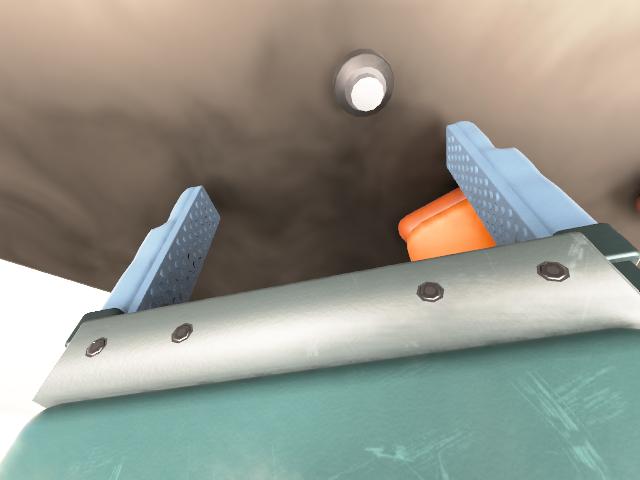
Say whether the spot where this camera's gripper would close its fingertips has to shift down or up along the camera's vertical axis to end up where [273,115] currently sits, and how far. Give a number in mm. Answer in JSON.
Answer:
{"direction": "up", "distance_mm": 25}

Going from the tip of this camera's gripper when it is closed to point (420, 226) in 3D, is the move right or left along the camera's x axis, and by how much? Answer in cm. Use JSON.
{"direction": "right", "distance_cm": 4.3}

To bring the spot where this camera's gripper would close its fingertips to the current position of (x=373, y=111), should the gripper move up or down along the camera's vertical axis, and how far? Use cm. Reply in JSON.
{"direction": "up", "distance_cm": 2.3}

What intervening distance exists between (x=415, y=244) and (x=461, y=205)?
25mm

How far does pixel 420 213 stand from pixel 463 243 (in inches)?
1.46

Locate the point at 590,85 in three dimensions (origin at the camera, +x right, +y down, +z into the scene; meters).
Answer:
(0.113, -0.065, 0.136)

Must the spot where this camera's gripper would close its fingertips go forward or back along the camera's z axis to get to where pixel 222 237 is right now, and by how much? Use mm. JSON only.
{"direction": "forward", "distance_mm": 37}

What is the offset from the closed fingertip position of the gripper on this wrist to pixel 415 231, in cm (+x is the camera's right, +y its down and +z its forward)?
(4.1, 2.6, -0.6)

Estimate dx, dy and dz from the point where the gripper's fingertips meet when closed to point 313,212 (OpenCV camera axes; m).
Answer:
(-0.005, 0.015, 0.026)

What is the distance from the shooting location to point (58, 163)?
0.512ft

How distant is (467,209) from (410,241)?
0.088 feet

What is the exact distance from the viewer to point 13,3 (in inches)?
4.56

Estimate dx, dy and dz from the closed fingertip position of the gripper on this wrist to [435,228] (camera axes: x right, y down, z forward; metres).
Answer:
(0.047, 0.025, -0.014)

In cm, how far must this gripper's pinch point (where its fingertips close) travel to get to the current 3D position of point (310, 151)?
1.4

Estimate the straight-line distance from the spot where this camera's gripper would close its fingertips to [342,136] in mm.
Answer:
20

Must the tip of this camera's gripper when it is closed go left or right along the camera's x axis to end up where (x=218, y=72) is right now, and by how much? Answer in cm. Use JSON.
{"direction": "left", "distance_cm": 4.2}

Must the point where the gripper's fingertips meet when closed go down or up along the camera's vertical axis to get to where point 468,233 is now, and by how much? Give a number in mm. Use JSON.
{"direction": "down", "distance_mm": 27}

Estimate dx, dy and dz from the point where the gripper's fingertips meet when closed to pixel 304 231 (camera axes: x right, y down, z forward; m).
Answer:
(-0.010, 0.025, 0.035)

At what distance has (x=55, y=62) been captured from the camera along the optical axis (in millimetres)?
128

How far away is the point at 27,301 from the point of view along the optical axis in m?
1.528
